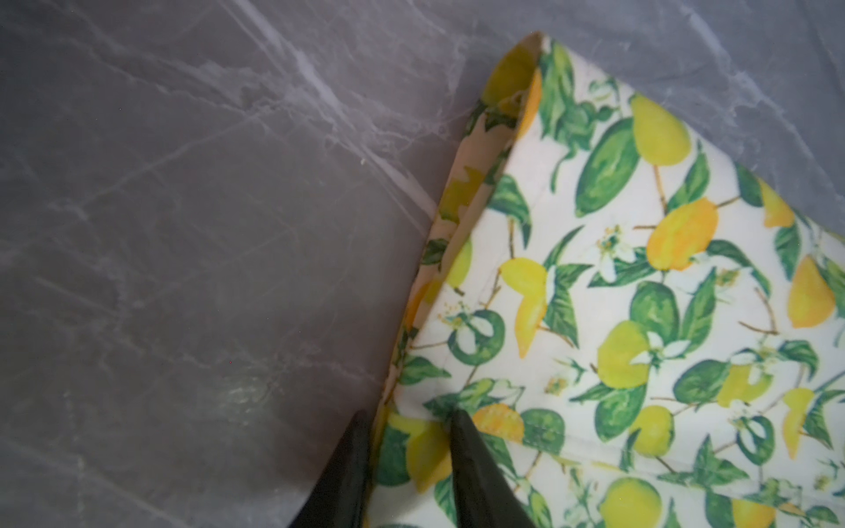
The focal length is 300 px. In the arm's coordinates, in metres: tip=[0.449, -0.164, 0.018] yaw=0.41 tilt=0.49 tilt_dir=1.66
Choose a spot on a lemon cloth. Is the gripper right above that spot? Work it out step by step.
Lemon cloth: pixel (626, 310)
Where the gripper would land: (410, 430)
Error right in the image: about 0.069 m
Error up in the image: about 0.035 m
Image right, in the arm's axes = (cos(yaw), sin(yaw)) = (cos(0.41), sin(0.41)) = (0.917, 0.399)
Image up, in the arm's axes = (-sin(yaw), cos(yaw)) = (-0.399, 0.917)
Move = error right * image right + error up * image up = 0.069 * (0.917, 0.399) + 0.035 * (-0.399, 0.917) = (0.049, 0.060) m
New position = tip + move = (0.449, -0.164) + (0.049, 0.060) = (0.498, -0.104) m
Length of the move = sqrt(0.049^2 + 0.060^2) = 0.077 m
Lined up (within 0.02 m)? 0.077 >= 0.02, so no
